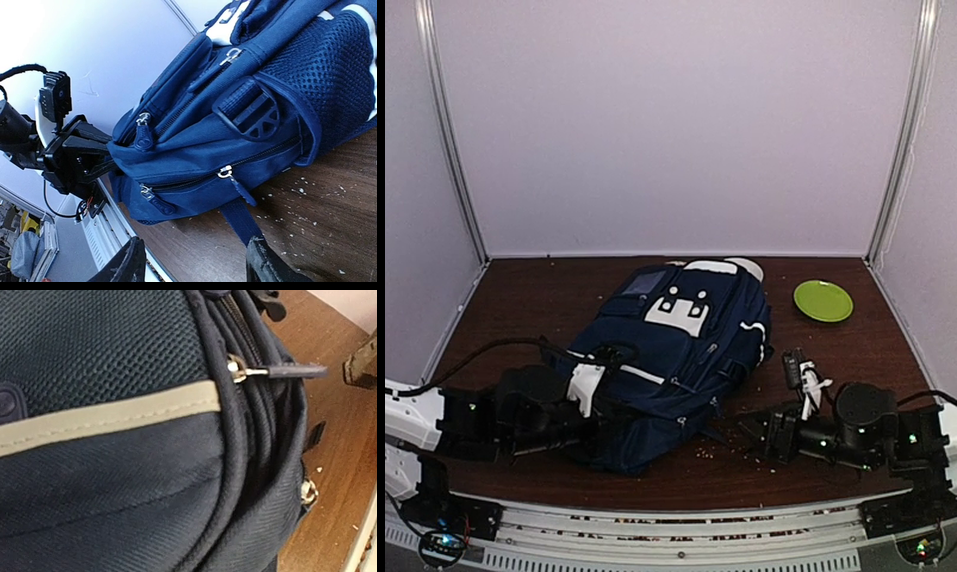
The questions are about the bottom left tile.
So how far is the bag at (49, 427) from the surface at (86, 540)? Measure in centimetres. 3.3 centimetres
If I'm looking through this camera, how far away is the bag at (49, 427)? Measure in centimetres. 8.7 centimetres
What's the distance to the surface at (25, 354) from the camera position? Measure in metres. 0.093 metres
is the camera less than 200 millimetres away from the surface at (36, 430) Yep
